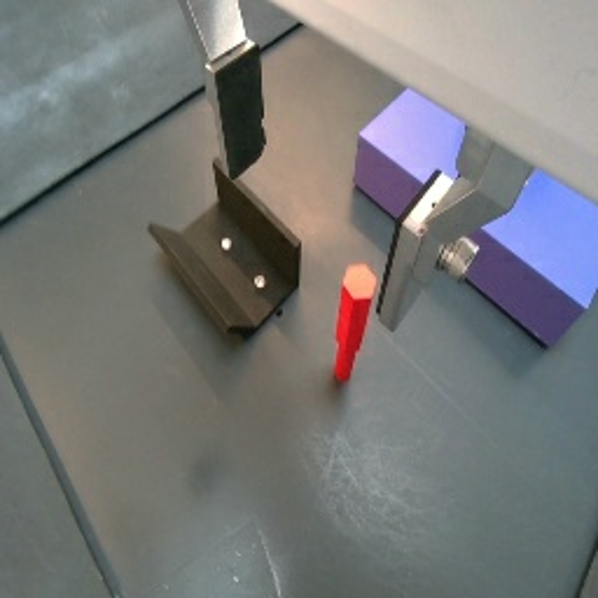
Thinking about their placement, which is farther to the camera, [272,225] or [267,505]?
[272,225]

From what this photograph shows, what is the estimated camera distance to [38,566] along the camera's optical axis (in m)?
0.23

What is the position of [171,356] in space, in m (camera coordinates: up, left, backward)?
(-0.039, 0.108, -0.326)

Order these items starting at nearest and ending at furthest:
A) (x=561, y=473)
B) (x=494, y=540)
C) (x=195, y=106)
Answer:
(x=494, y=540) < (x=561, y=473) < (x=195, y=106)

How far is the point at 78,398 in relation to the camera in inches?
12.15

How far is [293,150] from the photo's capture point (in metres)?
0.44

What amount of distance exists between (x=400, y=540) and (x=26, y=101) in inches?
19.39

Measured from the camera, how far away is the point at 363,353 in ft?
1.07

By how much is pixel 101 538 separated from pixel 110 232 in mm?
229

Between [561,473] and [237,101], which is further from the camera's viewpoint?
[561,473]

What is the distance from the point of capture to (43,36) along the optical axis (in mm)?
404

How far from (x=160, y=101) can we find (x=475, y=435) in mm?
454

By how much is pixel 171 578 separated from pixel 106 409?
0.384 feet

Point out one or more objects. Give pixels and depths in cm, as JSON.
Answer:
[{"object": "fixture", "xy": [230, 262], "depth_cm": 36.2}, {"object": "board", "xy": [416, 150], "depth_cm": 36.2}]

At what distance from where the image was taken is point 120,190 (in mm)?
415

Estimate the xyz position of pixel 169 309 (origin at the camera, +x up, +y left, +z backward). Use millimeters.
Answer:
(-8, 117, -346)

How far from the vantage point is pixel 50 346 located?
32.9 cm

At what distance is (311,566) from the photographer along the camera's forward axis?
25.6 cm
